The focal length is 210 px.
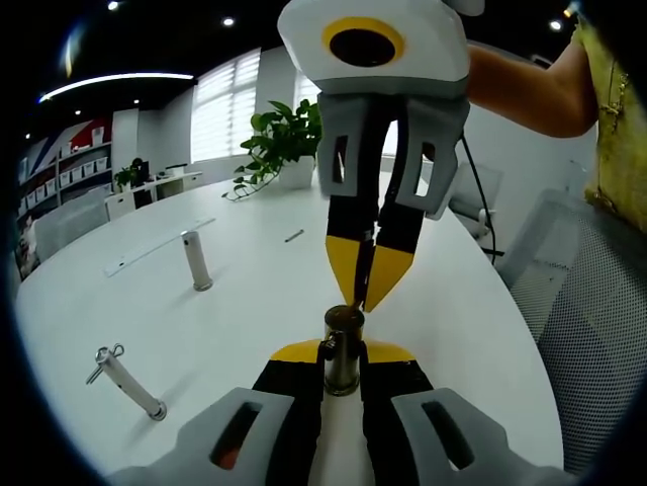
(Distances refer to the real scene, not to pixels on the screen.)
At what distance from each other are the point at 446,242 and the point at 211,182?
3.742 m

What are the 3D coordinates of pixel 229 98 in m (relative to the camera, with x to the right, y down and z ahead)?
(-1.725, -2.333, 2.446)

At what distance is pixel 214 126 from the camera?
2.705 meters

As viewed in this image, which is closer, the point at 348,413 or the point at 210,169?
the point at 348,413

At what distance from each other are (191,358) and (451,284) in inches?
11.16

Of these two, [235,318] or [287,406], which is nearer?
[287,406]

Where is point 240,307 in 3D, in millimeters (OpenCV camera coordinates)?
(-97, 60, 188)

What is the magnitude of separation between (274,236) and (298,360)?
0.294 m

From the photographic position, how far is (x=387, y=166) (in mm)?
2135

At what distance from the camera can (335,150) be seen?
0.359 ft

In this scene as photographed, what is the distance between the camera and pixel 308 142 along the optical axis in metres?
0.668

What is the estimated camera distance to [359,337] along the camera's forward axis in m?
0.099

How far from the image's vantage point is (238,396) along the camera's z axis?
54 millimetres

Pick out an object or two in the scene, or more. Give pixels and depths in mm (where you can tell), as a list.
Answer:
- white table [264,289]: 219 mm
- bare grey metal pin [197,259]: 193 mm
- short silver metal pin [344,343]: 95 mm
- finished metal pin [126,374]

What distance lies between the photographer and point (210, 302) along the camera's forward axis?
18.8 centimetres

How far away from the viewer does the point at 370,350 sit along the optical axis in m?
0.091

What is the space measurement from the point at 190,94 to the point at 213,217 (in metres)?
4.404

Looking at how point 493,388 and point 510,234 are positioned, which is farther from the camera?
point 510,234
